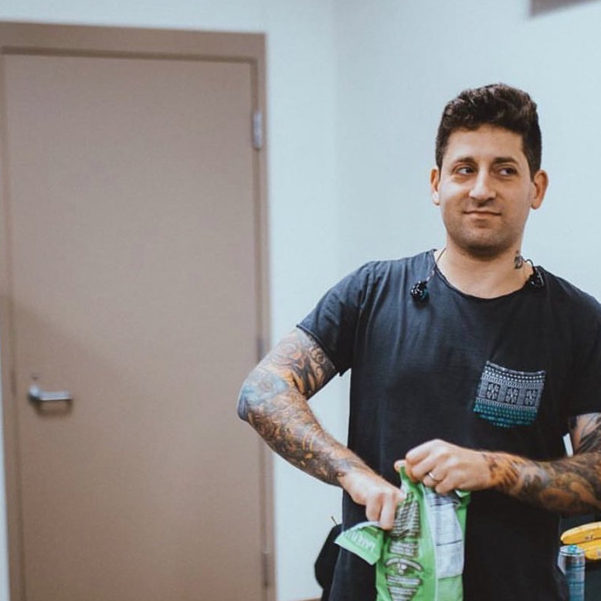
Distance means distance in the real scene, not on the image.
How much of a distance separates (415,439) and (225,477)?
2.46 meters

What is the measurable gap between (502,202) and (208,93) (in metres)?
2.44

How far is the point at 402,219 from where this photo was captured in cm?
374

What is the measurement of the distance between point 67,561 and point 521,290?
2555 mm

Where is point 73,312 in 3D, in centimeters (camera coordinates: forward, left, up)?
(379, 75, -4)

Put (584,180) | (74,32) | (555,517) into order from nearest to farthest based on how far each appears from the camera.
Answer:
(555,517) → (584,180) → (74,32)

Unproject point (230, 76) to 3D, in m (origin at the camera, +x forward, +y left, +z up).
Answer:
(3.98, 0.24, 0.77)

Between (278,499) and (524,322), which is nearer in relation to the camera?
(524,322)

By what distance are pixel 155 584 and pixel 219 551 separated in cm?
25

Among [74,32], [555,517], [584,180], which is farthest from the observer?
[74,32]

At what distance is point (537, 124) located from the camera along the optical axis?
1.71 m

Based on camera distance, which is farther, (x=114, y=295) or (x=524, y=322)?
(x=114, y=295)

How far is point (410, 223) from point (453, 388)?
2101 mm

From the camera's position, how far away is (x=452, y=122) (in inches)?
66.8

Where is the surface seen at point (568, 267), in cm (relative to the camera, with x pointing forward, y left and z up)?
(300, -70, 9)

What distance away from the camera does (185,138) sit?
12.8ft

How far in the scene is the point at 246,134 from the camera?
4.01 metres

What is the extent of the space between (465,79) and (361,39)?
27.1 inches

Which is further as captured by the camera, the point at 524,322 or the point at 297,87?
the point at 297,87

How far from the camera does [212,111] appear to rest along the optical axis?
13.0 feet

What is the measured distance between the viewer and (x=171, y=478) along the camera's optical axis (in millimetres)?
3937

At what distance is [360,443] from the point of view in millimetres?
1711

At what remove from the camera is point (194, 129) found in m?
3.92
